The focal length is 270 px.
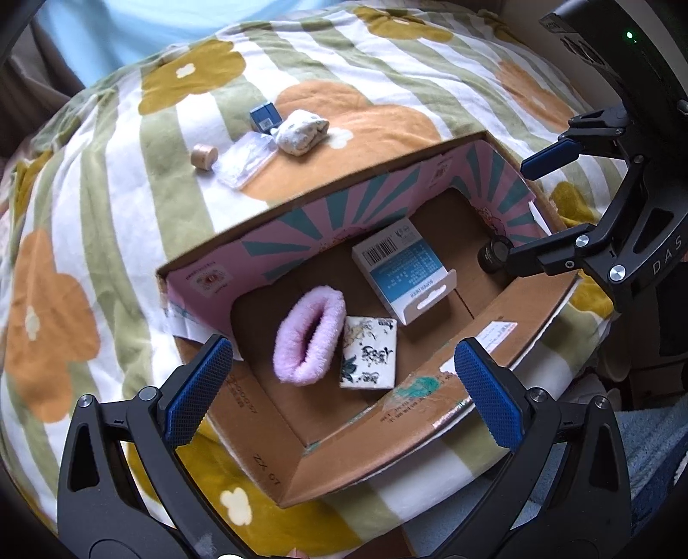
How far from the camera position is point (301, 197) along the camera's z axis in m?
0.174

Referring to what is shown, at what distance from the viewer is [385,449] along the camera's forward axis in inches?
5.55

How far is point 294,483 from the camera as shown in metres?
0.143

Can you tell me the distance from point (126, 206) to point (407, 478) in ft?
1.513

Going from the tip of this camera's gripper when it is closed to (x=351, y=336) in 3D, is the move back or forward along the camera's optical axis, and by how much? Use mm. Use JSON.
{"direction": "forward", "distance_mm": 97}

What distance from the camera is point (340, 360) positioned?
23.3cm

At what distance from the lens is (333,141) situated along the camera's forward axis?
0.312m

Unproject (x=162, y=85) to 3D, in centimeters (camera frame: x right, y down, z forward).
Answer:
(-36.8, -39.2, 33.2)

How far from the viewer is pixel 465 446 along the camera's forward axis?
0.181m

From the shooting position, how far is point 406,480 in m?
0.172

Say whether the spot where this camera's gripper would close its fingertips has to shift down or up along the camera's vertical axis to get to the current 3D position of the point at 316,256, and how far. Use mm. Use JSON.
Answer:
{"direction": "up", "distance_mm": 56}

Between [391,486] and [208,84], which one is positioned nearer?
[391,486]

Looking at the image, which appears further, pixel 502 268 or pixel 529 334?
pixel 502 268

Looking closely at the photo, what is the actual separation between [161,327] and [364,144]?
334 mm

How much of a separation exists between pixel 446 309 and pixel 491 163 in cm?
16.2

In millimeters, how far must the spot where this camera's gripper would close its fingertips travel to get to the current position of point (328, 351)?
76

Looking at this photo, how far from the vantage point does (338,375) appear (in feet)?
0.763

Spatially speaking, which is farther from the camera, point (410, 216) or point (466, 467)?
point (410, 216)

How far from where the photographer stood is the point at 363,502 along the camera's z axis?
0.165 metres

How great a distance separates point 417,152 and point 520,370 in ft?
0.752

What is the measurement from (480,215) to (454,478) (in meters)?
0.288

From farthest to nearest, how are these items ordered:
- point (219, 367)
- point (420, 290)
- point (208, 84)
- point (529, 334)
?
point (208, 84)
point (420, 290)
point (529, 334)
point (219, 367)

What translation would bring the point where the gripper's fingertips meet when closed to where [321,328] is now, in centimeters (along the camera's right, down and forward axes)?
(-1.7, 0.6, 7.5)

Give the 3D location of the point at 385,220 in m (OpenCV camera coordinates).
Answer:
(0.043, -0.057, 0.259)

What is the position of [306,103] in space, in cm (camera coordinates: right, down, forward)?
(-5.5, -26.5, 33.6)

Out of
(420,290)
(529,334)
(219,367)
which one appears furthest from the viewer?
(420,290)

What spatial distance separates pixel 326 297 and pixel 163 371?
203 mm
